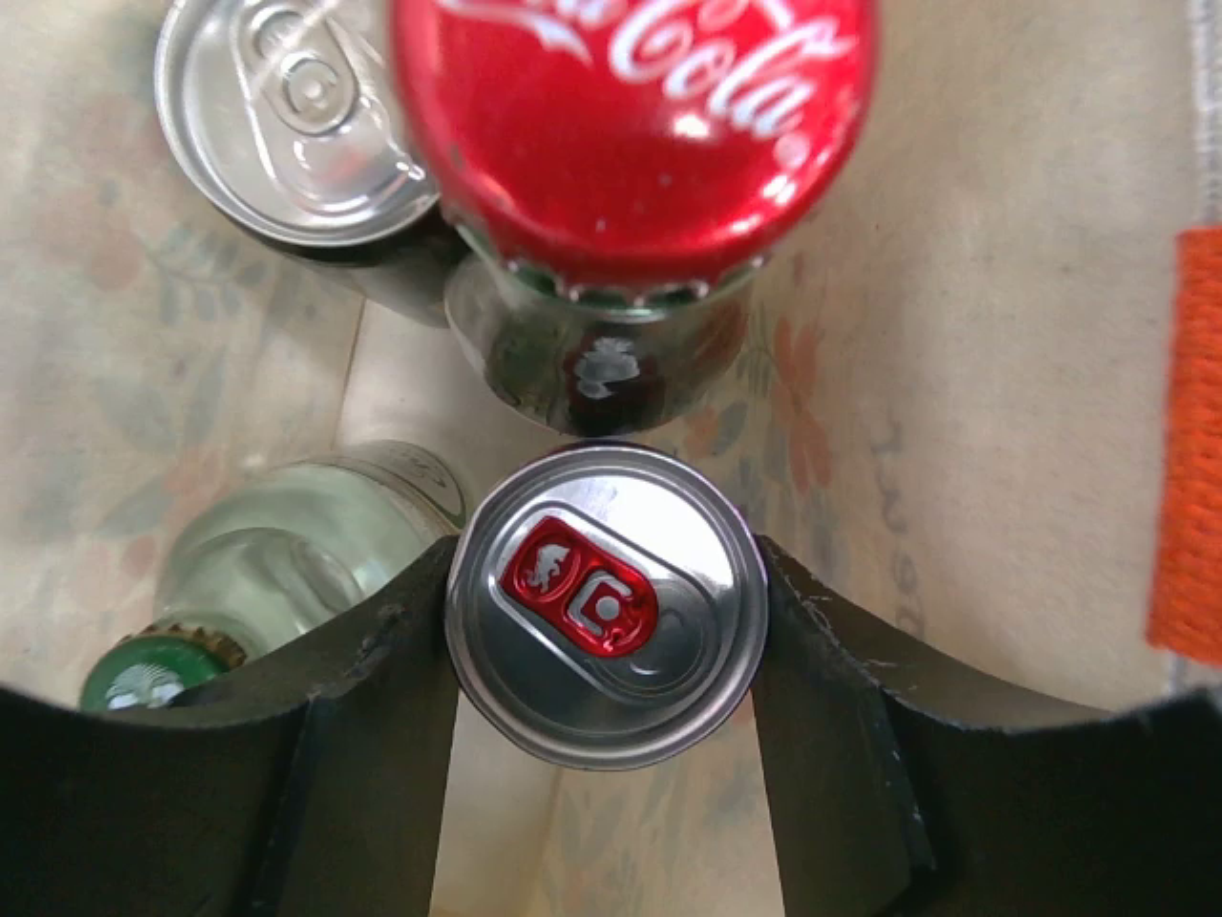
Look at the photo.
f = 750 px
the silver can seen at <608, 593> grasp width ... 1.9 in
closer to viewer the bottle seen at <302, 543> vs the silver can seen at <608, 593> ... The silver can
